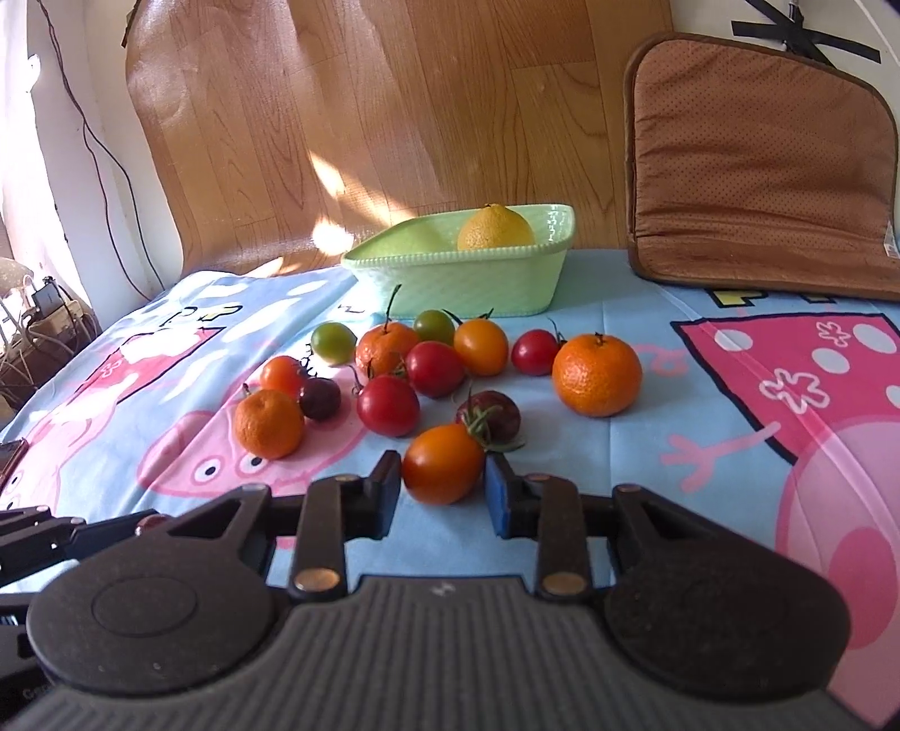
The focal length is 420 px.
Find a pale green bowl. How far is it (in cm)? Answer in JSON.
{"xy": [466, 280], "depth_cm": 27.8}
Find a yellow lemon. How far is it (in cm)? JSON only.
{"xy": [495, 227], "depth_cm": 32.8}
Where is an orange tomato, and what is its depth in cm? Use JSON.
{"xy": [442, 471], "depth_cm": 13.5}
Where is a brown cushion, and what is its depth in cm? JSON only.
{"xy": [759, 168], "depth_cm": 31.3}
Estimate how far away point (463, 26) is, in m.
0.329
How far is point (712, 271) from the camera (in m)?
0.281
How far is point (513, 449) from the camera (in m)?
0.178
